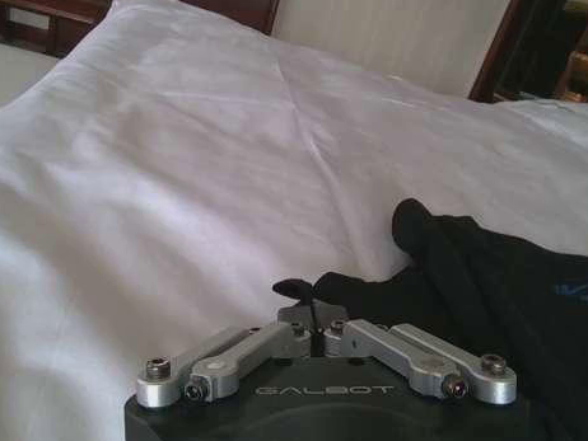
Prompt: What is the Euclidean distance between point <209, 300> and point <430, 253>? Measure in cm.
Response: Approximately 15.1 cm

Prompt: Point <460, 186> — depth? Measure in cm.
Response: Approximately 57.5 cm

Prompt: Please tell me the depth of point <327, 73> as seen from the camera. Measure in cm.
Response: Approximately 100.2 cm

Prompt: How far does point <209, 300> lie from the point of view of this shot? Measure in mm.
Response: Approximately 263 mm

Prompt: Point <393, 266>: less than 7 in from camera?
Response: No

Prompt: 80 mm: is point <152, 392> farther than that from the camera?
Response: Yes

